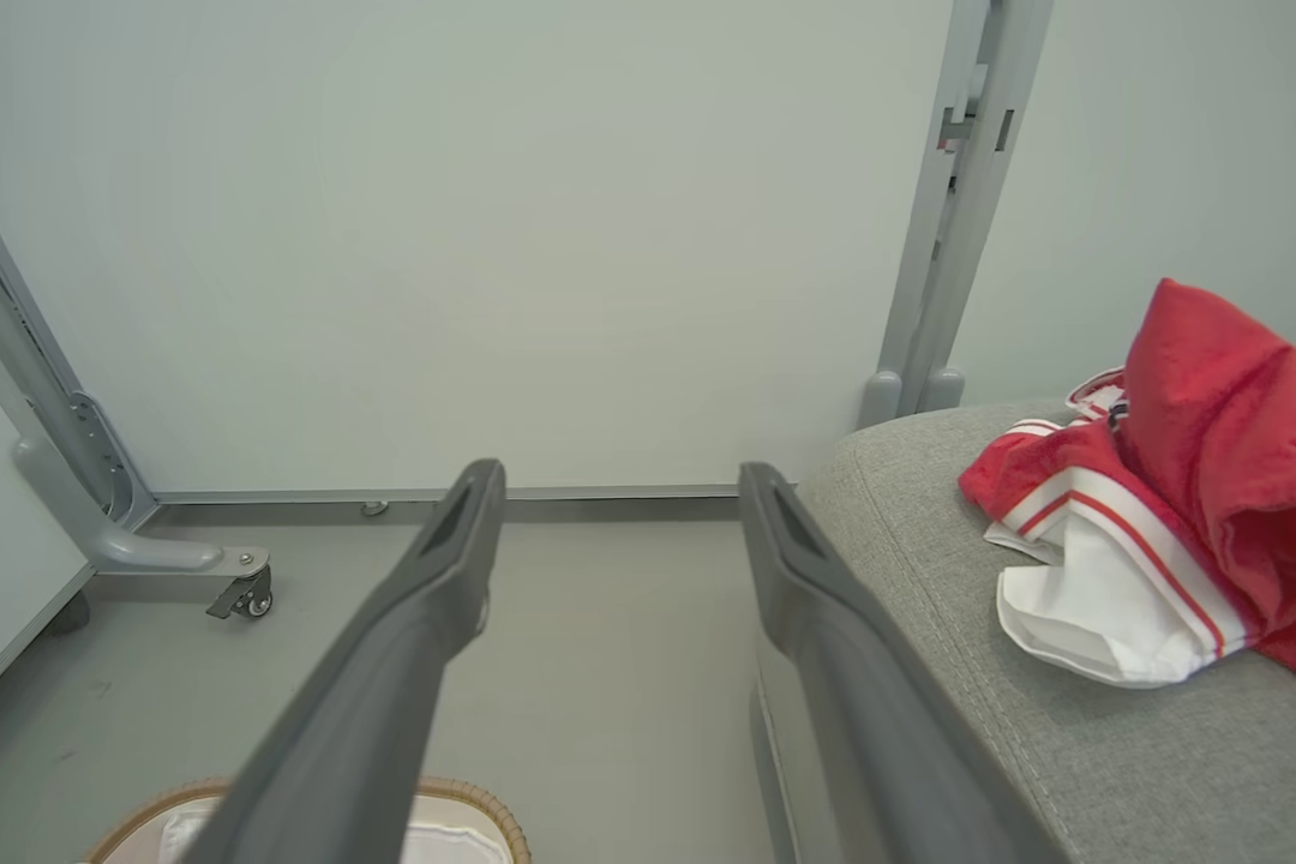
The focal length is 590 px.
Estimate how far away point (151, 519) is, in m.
0.876
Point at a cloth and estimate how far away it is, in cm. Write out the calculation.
Position in the image: (1191, 499)
Endpoints: (1156, 684), (1190, 287)
Size in the image = √((1190 - 1156)² + (684 - 287)²) = 398 px
Actual size ≈ 13.9 cm
Depth = focal length × actual size / size in the image = 590 × 13.9 / 398 = 20.6 cm
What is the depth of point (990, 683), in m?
0.240
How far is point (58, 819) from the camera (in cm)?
51.7
